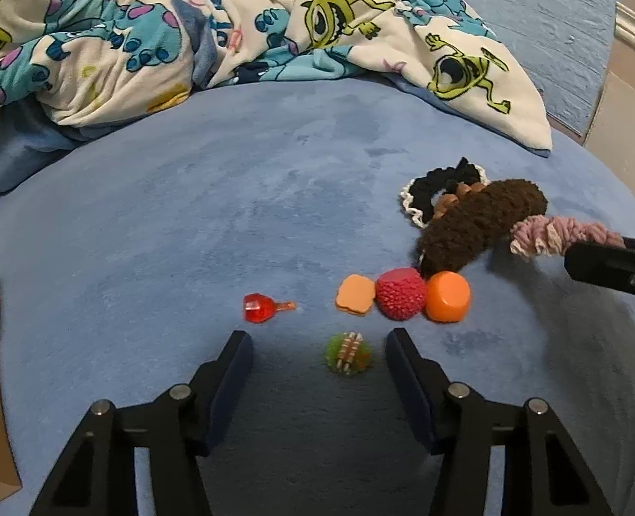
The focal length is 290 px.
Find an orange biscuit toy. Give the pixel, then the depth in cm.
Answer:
(355, 295), 13.7 cm

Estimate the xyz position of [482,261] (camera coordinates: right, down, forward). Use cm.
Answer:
(10.1, 0.2, 15.5)

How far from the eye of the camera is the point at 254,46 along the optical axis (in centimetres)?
37.7

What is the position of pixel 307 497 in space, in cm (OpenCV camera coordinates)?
(-0.4, 9.3, 8.3)

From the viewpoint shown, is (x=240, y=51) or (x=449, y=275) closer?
(x=449, y=275)

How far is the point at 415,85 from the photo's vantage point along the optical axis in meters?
0.33

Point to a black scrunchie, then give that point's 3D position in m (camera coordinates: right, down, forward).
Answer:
[440, 185], at (0.088, -0.052, 0.188)

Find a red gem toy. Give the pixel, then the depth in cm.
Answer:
(260,308), 13.2 cm

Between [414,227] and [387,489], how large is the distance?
0.15 meters

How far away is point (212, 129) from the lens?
0.901 feet

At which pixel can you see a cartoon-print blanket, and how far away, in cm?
[234,26], 34.2 cm

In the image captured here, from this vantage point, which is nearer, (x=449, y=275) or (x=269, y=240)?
(x=449, y=275)

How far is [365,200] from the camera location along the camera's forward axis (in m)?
0.19

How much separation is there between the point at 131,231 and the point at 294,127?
18.1cm

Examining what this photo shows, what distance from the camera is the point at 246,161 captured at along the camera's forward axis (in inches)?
8.84

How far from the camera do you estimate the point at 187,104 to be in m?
0.35

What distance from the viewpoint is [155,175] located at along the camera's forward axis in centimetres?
22.1

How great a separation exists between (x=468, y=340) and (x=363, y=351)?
0.06 m

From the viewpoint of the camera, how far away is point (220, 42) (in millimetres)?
341

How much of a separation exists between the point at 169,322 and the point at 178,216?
83mm

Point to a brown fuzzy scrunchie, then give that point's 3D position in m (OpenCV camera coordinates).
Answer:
[482, 228], at (0.087, -0.016, 0.133)

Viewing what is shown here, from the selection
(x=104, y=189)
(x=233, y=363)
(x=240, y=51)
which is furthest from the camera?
(x=240, y=51)

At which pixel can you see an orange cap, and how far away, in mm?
(448, 296), 123 mm
